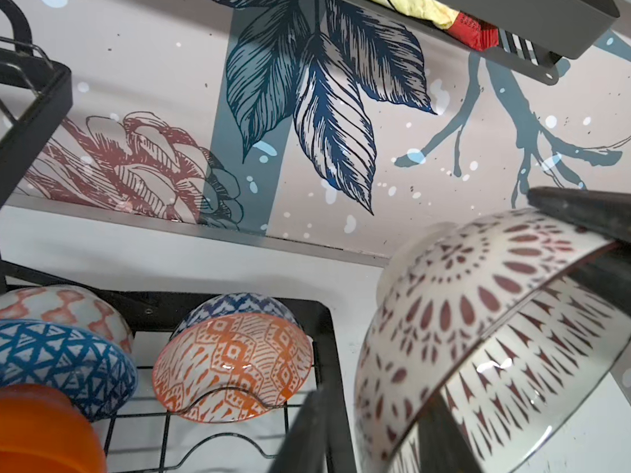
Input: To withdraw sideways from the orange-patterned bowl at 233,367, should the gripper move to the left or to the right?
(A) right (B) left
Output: A
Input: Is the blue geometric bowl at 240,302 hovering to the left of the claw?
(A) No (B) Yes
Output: B
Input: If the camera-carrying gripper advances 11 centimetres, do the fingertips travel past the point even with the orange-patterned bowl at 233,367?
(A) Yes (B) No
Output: B
